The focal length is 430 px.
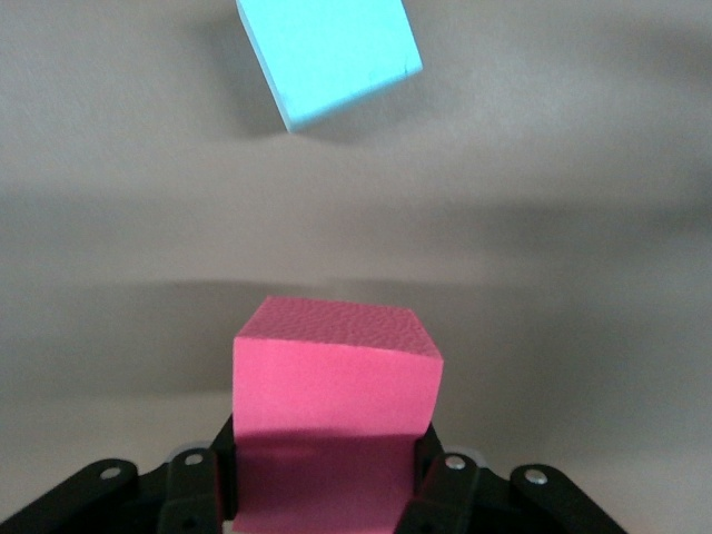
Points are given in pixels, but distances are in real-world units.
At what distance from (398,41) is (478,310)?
0.17m

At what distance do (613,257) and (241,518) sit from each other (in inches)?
10.53

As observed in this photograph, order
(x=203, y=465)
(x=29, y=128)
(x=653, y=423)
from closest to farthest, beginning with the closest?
(x=203, y=465), (x=29, y=128), (x=653, y=423)

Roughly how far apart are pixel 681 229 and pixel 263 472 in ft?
1.00

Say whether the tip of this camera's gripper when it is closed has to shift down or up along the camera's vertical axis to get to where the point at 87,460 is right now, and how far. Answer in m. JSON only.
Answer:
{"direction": "down", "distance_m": 0.048}

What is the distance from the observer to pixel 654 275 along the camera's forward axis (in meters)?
0.29

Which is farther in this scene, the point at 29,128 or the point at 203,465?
the point at 29,128

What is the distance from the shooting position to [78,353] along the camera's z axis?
234 millimetres

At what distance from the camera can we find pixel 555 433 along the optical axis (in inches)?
12.17

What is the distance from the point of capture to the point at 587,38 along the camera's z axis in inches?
9.54

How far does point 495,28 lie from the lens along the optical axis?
0.23 metres

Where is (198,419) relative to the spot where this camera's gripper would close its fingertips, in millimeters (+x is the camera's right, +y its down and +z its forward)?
(-86, 26, 92)

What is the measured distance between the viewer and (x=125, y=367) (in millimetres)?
240

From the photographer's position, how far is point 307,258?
244 mm

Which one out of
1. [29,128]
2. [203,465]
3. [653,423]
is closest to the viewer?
[203,465]

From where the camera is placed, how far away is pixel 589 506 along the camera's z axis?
0.317ft

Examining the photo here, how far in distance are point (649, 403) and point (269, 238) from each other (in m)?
0.30

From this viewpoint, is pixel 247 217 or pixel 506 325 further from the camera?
pixel 506 325

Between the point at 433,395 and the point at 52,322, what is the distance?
0.696 feet

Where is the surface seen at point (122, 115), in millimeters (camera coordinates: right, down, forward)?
(-116, -77, 210)

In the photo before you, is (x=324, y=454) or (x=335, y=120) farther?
(x=335, y=120)

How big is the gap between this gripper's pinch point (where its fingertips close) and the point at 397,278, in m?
0.12

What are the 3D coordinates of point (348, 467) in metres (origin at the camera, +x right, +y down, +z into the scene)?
(-0.003, 0.057, 0.124)

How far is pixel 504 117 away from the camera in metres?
0.24

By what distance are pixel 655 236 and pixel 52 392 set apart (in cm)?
38.0

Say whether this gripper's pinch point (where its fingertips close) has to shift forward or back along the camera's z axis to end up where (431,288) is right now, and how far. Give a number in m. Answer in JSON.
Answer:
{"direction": "forward", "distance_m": 0.099}

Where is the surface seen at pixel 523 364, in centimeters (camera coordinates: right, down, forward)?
(11.0, 6.2, 28.9)
